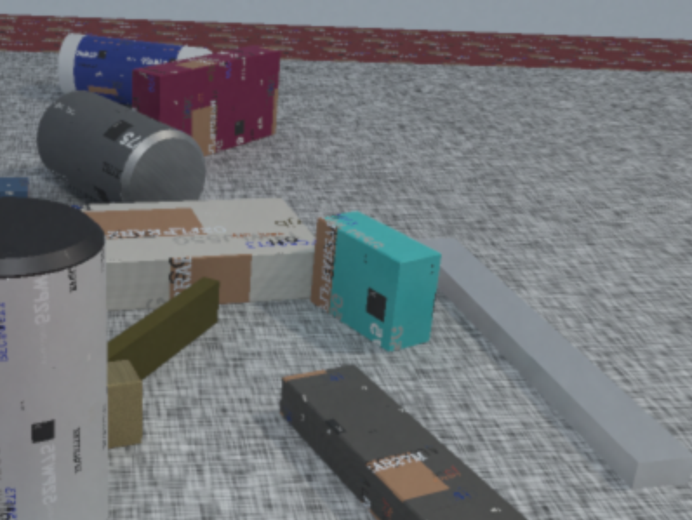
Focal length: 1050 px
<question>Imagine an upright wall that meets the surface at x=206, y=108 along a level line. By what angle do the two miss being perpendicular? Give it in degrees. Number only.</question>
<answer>90</answer>
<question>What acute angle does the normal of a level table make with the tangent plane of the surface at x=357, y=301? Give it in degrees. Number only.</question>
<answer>0</answer>
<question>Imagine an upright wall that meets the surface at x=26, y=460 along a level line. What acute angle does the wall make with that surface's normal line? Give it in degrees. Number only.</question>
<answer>90</answer>
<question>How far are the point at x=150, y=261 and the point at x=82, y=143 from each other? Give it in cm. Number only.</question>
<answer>16.5</answer>
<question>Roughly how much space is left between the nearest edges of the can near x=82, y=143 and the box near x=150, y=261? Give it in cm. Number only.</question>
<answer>1.9</answer>
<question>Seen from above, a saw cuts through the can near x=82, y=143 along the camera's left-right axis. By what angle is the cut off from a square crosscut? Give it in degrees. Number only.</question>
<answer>44</answer>
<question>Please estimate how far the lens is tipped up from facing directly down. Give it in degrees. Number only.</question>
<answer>68</answer>
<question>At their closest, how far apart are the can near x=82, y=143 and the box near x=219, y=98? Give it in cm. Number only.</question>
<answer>2.6</answer>
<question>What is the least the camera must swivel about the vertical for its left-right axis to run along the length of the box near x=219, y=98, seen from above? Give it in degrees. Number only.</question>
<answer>58</answer>
